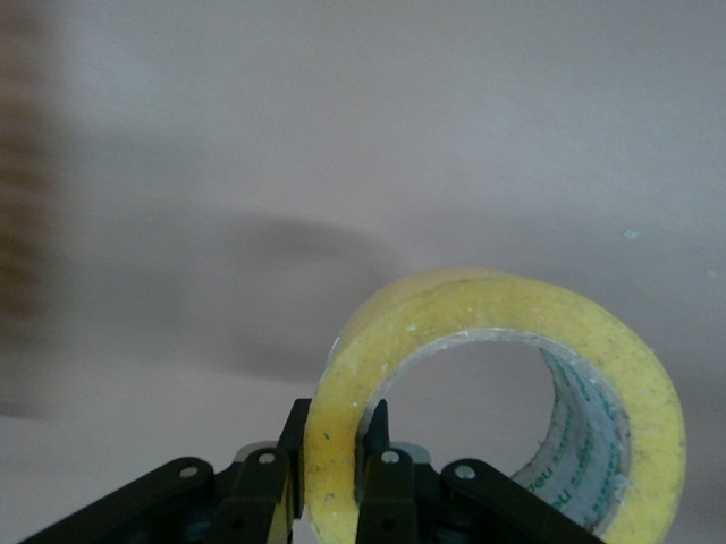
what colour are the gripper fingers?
The gripper fingers are black.

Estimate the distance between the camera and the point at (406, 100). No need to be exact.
274 millimeters

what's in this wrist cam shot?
A black two-finger gripper is holding a roll of yellow tape by its rim above a plain pale surface, with a blurry brown ridged object at the left edge.

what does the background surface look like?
It's a plain, pale greyish surface with soft shadows on it.

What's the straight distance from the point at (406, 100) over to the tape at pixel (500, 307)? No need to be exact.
188 millimeters

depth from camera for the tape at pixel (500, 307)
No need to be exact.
129 millimeters

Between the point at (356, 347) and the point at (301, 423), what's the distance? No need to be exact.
34 millimeters

